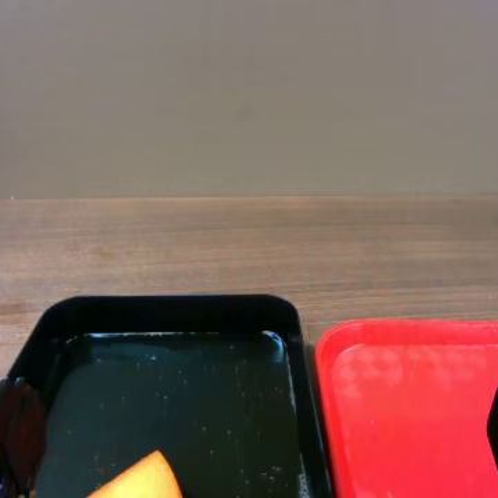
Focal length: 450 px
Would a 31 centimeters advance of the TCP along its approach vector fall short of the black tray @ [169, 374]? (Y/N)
N
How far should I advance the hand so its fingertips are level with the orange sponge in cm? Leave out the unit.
8.0
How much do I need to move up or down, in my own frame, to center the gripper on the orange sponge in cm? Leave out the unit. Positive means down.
+12.6
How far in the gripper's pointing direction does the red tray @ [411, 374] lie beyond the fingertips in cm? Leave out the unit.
18.9
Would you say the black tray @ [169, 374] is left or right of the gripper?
left
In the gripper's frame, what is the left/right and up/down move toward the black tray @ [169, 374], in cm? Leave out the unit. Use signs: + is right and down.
(-7.1, +15.3)
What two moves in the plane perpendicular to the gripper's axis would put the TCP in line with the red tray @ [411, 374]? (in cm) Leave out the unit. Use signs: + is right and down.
(+10.8, +15.9)
